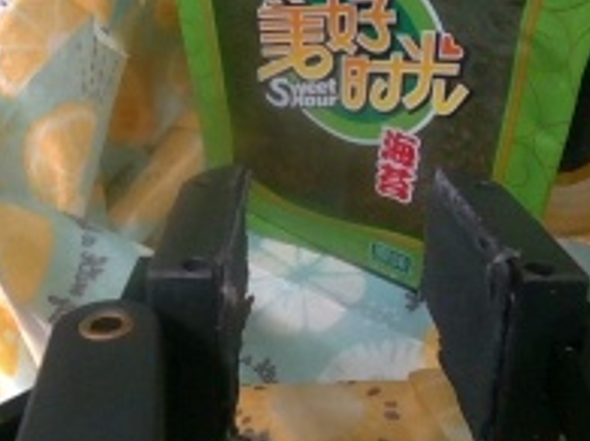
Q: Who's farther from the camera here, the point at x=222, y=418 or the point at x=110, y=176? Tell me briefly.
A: The farther one is the point at x=110, y=176.
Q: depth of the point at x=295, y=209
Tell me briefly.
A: Maybe 20.3 centimeters.
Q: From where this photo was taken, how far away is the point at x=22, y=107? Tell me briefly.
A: Roughly 16.4 centimeters from the viewpoint.
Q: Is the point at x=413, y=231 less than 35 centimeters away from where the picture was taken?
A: Yes.
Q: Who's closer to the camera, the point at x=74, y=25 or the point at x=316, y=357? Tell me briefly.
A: Closer: the point at x=74, y=25
